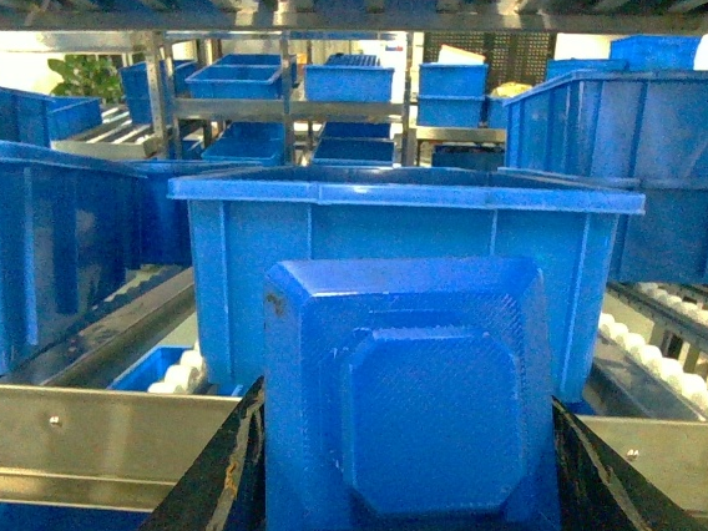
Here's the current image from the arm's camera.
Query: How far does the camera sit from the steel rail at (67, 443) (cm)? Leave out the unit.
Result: 36.1
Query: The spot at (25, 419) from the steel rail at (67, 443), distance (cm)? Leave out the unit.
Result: 3.3
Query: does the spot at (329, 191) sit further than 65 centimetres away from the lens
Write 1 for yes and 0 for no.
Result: 0
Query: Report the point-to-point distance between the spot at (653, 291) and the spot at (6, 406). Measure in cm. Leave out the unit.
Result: 83.9
